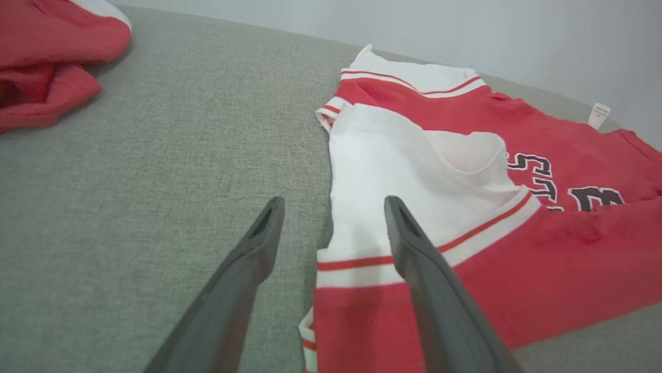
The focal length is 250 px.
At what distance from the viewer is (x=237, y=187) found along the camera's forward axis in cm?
14.5

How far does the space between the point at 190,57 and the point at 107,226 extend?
165 millimetres

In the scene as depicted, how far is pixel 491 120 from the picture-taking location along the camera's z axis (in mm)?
246

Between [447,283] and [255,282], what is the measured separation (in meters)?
0.055

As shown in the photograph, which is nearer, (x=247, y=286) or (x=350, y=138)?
(x=247, y=286)

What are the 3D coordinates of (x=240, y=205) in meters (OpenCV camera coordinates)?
(-0.047, 0.014, 0.139)

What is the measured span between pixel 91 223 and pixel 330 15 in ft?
1.772

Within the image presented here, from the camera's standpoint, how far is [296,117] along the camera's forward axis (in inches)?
7.59

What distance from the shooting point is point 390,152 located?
173 mm

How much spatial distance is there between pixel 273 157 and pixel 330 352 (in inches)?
4.34

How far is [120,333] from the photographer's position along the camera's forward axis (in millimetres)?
97

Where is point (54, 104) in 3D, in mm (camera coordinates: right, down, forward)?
(-157, -43, 138)

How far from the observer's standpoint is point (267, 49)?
26.2 cm

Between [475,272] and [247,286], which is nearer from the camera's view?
[247,286]

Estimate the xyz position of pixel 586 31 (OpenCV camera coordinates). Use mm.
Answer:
(645, -366, 579)

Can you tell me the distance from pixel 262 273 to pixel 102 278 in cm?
7.9

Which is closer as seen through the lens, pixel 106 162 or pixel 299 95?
pixel 106 162

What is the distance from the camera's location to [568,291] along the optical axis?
5.63 inches

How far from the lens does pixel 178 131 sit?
0.159 meters

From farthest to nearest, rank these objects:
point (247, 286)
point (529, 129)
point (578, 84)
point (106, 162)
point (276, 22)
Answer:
point (578, 84) → point (276, 22) → point (529, 129) → point (106, 162) → point (247, 286)

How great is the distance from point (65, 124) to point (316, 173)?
15.2 cm

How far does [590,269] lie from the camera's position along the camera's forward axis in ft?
0.506

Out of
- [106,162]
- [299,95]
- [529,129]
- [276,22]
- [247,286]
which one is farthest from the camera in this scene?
[276,22]
